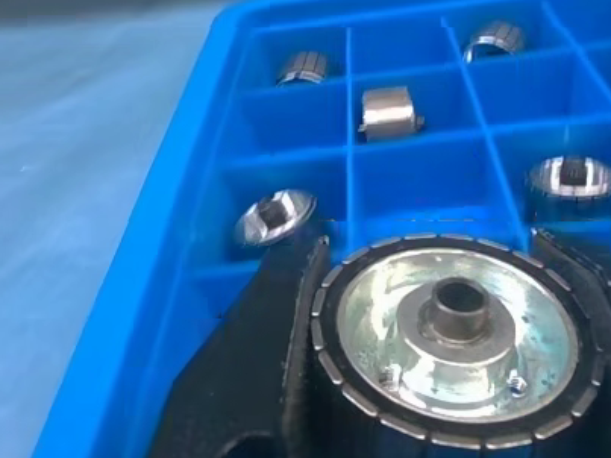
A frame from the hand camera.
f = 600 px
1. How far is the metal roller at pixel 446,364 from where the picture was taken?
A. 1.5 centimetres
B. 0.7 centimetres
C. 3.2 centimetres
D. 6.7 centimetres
D.
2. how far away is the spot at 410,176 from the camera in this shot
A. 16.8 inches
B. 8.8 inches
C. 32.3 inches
B.
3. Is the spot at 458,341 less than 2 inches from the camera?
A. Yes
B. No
B.
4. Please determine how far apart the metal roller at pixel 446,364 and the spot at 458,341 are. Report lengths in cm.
0.4 centimetres
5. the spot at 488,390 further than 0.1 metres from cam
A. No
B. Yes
A.
